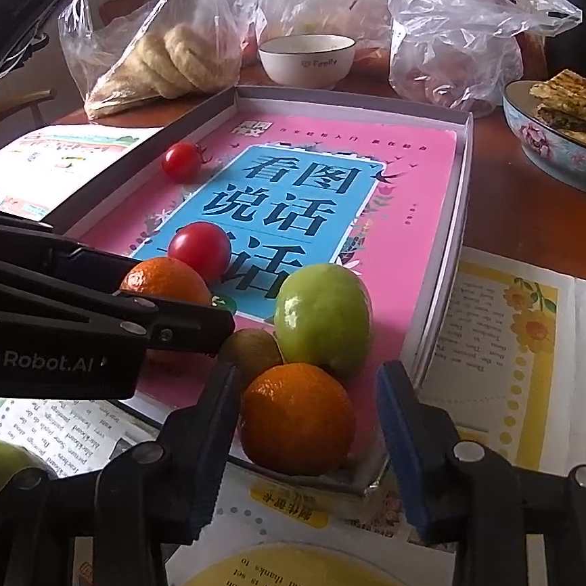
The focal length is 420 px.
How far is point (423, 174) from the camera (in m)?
0.285
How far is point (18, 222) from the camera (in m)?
0.144
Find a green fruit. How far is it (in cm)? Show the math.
Location: (321, 306)
Opposite edges: (276, 300), (371, 333)
Size in pixels = √((371 − 276)² + (333 − 300)²) = 101 px
Actual size ≈ 3.7 cm
Distance from the camera = focal length × actual size / size in pixels = 420 × 3.7 / 101 = 15.4 cm
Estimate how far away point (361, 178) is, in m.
0.286
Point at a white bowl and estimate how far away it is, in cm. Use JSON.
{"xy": [302, 59], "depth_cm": 40.2}
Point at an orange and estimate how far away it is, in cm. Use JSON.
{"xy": [160, 276], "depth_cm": 15.5}
